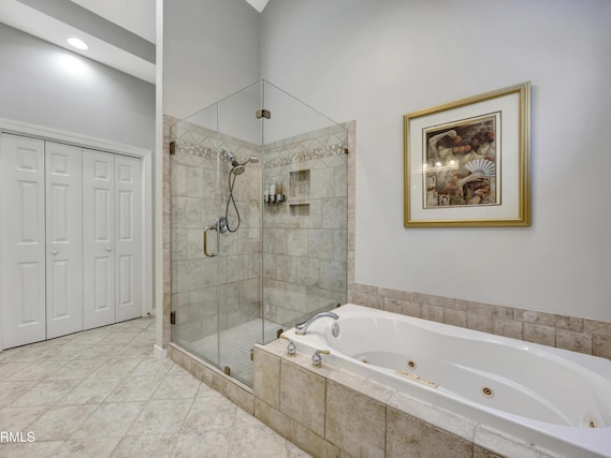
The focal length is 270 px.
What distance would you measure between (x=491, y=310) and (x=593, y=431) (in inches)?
35.2

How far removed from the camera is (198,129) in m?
2.23

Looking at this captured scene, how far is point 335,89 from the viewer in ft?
7.81

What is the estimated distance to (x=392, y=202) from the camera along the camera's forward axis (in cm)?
208

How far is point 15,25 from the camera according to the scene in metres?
2.16

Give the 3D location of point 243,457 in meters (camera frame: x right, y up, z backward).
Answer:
(-0.31, -1.11, -1.27)

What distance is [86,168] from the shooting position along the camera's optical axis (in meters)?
2.64

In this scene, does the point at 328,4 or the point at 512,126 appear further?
the point at 328,4

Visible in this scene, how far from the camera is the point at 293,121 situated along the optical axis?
2.48 meters

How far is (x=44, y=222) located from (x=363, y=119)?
3068 millimetres

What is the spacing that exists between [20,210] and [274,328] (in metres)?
2.53

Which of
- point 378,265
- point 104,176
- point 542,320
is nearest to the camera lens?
point 542,320

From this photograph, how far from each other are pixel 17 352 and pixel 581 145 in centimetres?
428

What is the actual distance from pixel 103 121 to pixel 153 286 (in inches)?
76.4

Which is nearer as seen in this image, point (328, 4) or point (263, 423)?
point (263, 423)

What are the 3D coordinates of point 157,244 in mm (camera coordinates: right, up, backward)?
(-1289, -131, -2235)

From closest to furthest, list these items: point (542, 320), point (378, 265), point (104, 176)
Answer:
point (542, 320)
point (378, 265)
point (104, 176)

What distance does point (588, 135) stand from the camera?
4.75 ft

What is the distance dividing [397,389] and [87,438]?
1.61m

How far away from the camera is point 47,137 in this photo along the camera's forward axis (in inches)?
93.3

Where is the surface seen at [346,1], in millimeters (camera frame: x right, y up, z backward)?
(343, 1961, -2308)

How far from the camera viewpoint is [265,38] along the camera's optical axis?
2.97m

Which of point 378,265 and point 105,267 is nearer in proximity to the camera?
point 378,265
